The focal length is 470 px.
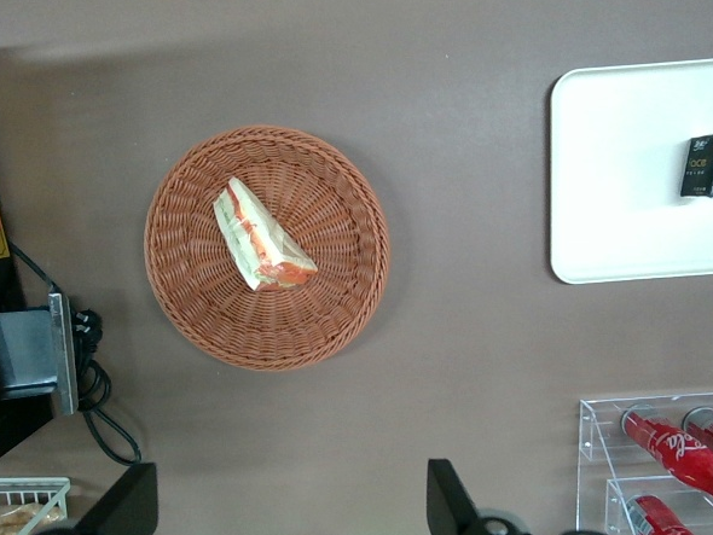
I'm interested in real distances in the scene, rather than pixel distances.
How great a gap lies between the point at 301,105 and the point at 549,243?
361 millimetres

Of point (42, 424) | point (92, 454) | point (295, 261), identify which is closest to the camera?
point (295, 261)

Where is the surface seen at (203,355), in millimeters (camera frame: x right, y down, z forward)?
(-209, 121, 639)

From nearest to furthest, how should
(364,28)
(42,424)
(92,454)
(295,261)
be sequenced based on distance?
1. (295,261)
2. (364,28)
3. (42,424)
4. (92,454)

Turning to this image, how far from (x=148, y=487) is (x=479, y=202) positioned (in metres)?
0.536

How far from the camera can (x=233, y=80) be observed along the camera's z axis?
0.579 m

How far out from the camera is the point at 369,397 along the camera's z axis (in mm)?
647

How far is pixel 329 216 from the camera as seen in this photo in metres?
0.594

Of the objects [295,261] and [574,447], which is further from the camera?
[574,447]

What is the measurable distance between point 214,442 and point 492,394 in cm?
39.8

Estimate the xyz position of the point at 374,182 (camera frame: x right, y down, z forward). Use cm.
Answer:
(2.2, -10.7, 59.8)

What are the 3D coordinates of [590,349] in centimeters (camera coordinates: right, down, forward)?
(31.9, 11.2, 63.1)

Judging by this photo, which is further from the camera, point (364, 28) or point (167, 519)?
point (167, 519)

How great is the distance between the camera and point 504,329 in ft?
2.060

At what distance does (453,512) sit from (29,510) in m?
0.763

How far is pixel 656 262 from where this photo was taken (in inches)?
23.94

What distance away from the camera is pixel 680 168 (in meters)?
0.588

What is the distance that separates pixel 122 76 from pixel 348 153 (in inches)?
11.53

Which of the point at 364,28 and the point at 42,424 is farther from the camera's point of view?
the point at 42,424

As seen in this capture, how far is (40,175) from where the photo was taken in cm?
60.1

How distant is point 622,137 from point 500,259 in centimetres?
21.1

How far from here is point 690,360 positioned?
0.632 m

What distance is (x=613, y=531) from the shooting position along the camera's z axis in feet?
2.188
